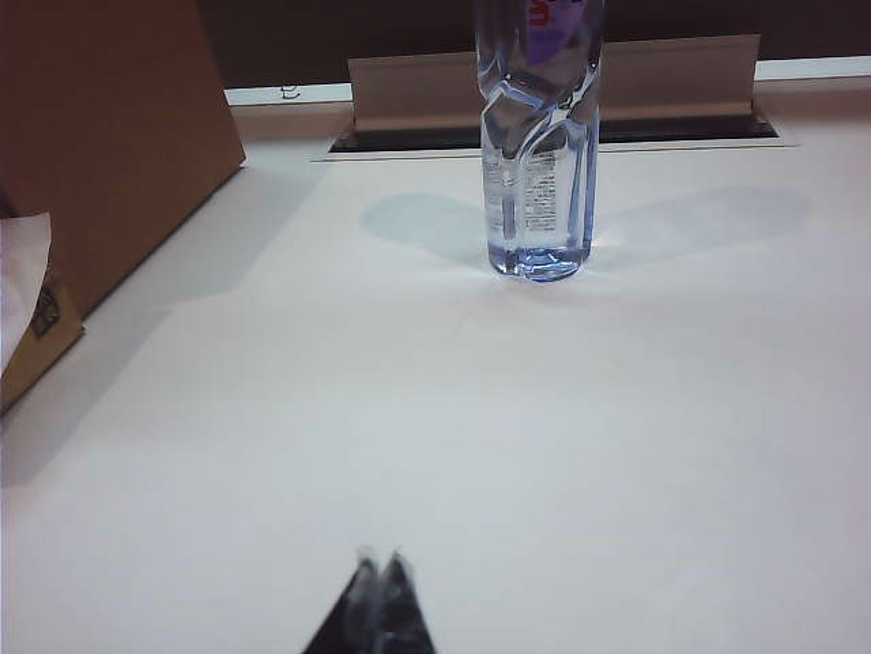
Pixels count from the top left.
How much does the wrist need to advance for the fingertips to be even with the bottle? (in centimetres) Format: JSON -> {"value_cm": 25.4}
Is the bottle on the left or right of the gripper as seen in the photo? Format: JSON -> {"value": "right"}
